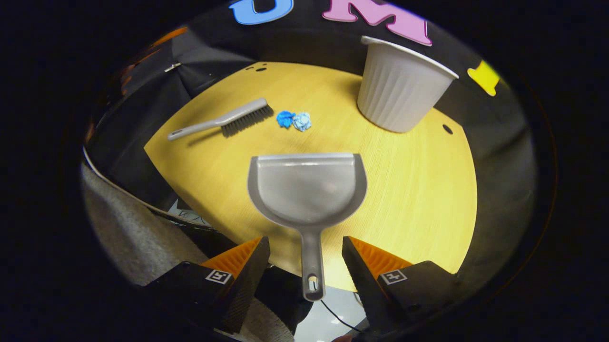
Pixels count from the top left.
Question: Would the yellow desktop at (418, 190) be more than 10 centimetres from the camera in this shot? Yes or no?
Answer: yes

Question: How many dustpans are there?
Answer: There is one dustpan.

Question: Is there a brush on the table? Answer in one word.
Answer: Yes

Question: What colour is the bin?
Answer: The bin is white.

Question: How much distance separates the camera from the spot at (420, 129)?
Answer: 34.0 centimetres

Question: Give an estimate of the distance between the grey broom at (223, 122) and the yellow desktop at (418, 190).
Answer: 44.7 centimetres

